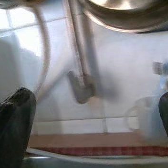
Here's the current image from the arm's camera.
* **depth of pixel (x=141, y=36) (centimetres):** 38
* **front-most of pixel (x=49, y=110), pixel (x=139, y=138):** pixel (x=139, y=138)
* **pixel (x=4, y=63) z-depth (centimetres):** 48
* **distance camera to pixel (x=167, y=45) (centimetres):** 37
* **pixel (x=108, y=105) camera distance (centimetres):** 43
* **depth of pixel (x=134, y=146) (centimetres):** 37
